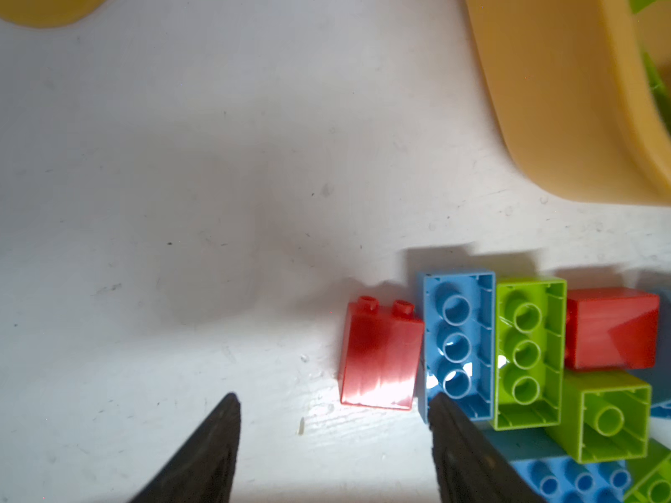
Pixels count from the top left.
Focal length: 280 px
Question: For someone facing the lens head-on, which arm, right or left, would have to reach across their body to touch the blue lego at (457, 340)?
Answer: right

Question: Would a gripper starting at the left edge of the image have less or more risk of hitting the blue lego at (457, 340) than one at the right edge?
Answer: less

